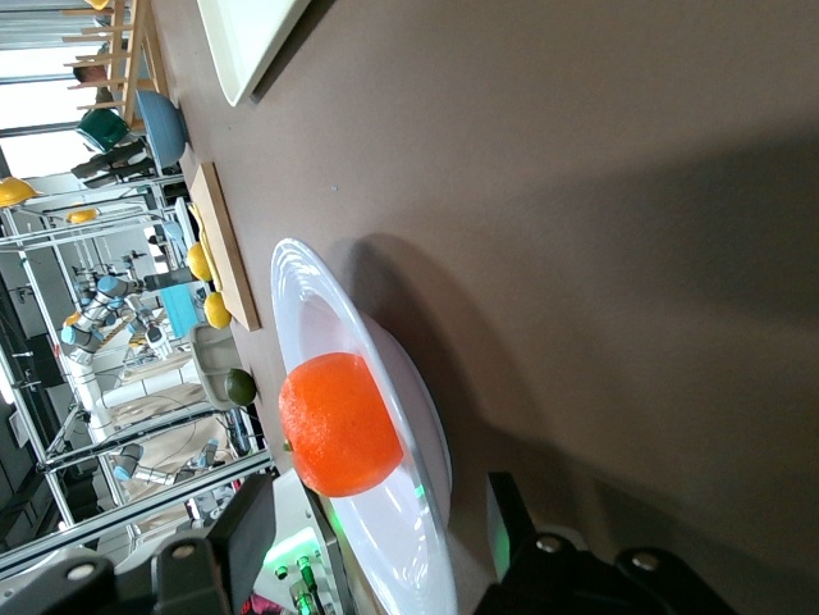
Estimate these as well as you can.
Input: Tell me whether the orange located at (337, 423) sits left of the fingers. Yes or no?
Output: yes
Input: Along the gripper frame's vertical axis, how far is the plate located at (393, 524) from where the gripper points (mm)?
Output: down: 80mm
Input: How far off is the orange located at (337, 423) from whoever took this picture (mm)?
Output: approximately 228mm
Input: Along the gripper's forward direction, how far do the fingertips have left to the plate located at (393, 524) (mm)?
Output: approximately 116mm
